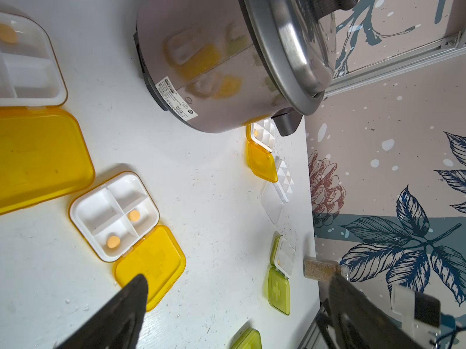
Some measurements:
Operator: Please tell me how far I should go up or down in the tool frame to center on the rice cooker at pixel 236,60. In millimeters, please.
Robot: up by 91
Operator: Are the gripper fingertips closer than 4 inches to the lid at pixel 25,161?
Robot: no
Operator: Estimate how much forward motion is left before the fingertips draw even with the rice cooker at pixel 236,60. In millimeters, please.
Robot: 121
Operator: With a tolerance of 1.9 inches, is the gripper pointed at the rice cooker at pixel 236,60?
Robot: no
